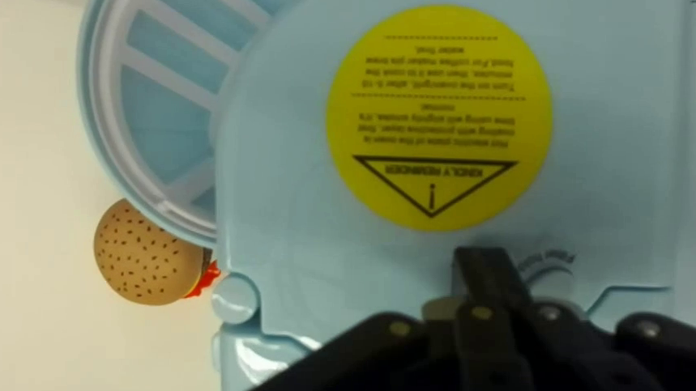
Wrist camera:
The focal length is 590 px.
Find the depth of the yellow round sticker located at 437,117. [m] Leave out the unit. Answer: 0.173
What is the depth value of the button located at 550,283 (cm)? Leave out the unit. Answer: 17.1
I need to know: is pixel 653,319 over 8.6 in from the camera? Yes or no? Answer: No
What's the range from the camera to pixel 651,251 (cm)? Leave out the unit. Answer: 16.8
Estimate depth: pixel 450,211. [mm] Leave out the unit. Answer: 174
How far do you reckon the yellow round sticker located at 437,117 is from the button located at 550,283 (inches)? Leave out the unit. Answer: 2.3
